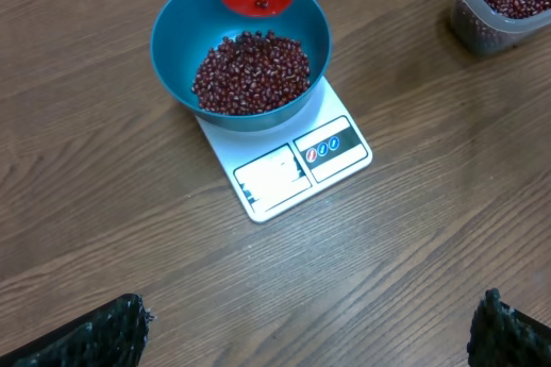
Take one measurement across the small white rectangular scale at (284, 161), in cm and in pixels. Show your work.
Real span ≈ 14.9 cm
Edges: (226, 172), (344, 110)
Span in the image = sqrt((344 - 226)^2 + (172 - 110)^2) = 133 px
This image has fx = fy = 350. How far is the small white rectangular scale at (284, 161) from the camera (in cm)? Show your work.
Depth = focal length * real span / span in the image = 350 * 14.9 / 133 = 39.2 cm
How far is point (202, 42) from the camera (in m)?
0.375
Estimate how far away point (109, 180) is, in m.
0.379
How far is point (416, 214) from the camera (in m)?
0.383
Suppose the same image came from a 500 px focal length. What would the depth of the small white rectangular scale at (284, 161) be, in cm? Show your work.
Depth = focal length * real span / span in the image = 500 * 14.9 / 133 = 56.0 cm
